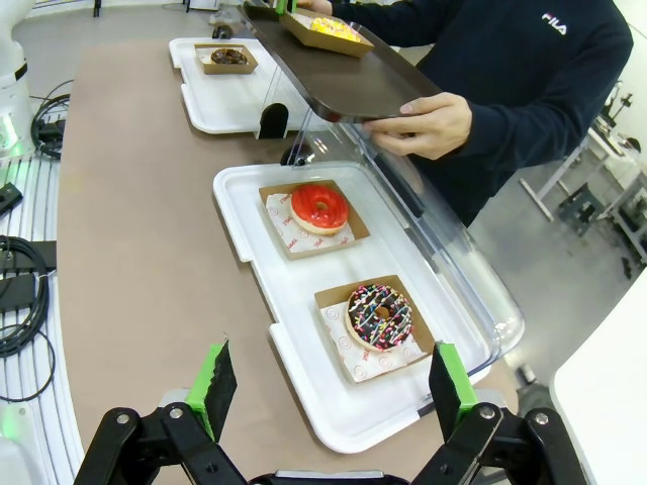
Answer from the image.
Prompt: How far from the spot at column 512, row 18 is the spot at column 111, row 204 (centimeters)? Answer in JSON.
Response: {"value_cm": 76.2}

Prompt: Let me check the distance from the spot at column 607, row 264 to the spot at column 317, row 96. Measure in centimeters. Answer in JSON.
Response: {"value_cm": 367.3}

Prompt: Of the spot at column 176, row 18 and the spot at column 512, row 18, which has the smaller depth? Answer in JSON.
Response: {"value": "spot at column 512, row 18"}

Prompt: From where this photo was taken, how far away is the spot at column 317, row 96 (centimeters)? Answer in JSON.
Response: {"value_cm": 41.9}

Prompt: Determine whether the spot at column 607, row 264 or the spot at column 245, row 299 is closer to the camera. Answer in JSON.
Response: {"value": "spot at column 245, row 299"}

